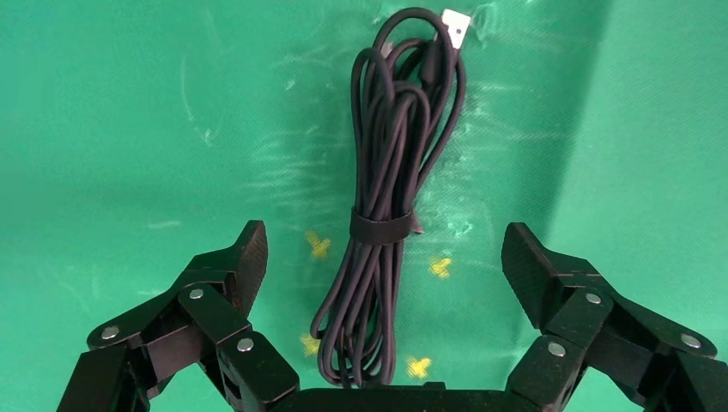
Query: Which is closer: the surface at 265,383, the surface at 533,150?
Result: the surface at 265,383
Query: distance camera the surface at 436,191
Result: approx. 18.0 centimetres
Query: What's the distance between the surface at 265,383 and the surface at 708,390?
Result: approx. 9.0 centimetres
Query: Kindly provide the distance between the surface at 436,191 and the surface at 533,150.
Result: approx. 4.8 centimetres
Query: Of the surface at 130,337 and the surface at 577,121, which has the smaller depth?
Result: the surface at 130,337
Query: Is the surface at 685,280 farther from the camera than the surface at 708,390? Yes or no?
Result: yes
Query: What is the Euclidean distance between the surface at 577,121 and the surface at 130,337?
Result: approx. 18.5 centimetres
